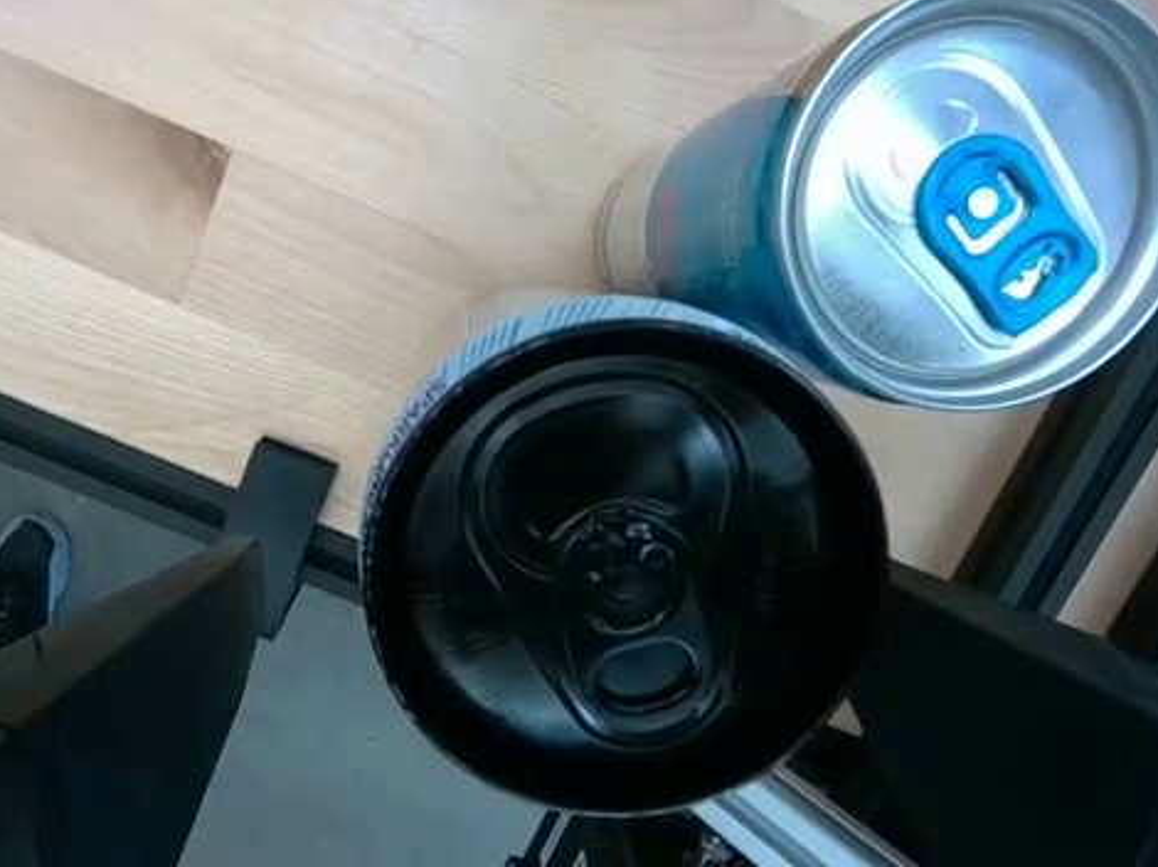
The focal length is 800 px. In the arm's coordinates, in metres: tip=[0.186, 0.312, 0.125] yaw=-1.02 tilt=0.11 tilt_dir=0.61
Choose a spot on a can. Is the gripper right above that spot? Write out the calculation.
Can: at (922, 213)
Where the gripper would land: (545, 561)
Error right in the image ~ 0.045 m
Error up in the image ~ 0.046 m
Image right, in the arm's axes = (cos(yaw), sin(yaw)) = (cos(-1.02), sin(-1.02)) = (0.523, -0.852)
Image up, in the arm's axes = (-sin(yaw), cos(yaw)) = (0.852, 0.523)
Move = error right * image right + error up * image up = 0.045 * (0.523, -0.852) + 0.046 * (0.852, 0.523) = (0.063, -0.014) m
Goal = tip + move = (0.186, 0.312) + (0.063, -0.014) = (0.249, 0.298) m
Distance to move = sqrt(0.063**2 + (-0.014)**2) = 0.065 m
Lined up (within 0.02 m)? 0.065 >= 0.02, so no
